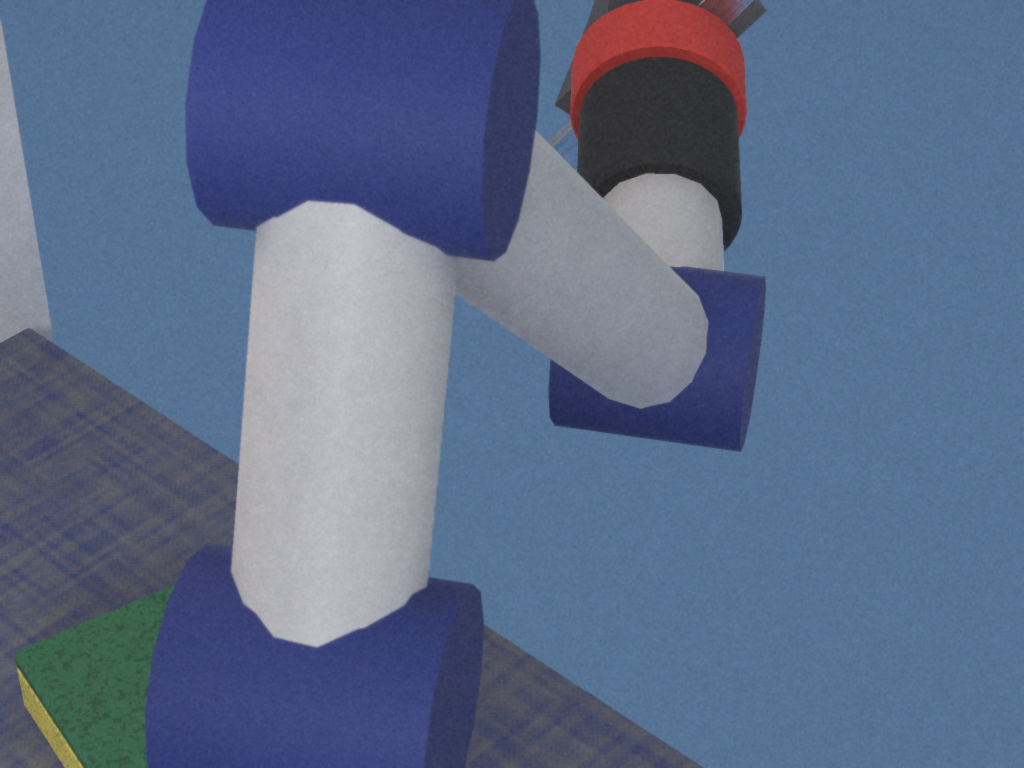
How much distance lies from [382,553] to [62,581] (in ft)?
1.166

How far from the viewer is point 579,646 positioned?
2043 mm

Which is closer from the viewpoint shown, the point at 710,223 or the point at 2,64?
the point at 710,223

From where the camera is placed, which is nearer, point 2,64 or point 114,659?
point 114,659

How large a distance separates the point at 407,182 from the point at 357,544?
0.286 feet

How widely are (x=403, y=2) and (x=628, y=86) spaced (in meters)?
0.357

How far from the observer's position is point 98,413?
903mm

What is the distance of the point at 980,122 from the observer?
281.5cm

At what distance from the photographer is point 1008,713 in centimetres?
197.4

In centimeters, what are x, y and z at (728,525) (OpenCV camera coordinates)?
(22.3, 14.6, 218.1)

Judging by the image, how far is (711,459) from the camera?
226.4 cm

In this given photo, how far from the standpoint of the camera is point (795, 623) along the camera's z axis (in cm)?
206.8

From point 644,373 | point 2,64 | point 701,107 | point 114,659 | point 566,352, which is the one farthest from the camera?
point 2,64

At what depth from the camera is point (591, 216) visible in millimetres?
591

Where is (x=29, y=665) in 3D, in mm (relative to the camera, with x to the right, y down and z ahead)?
(-170, 99, 748)

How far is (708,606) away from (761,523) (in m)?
0.138

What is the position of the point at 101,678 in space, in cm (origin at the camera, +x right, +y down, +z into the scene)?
(-14.4, 10.3, 74.3)

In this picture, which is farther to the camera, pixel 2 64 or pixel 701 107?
pixel 2 64

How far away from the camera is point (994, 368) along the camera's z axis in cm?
239.1

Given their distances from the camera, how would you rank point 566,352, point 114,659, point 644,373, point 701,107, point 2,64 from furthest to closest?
point 2,64, point 701,107, point 114,659, point 644,373, point 566,352

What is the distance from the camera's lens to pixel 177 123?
2.811 m

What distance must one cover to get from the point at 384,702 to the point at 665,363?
0.776 feet

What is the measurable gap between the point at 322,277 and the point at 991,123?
2.450m
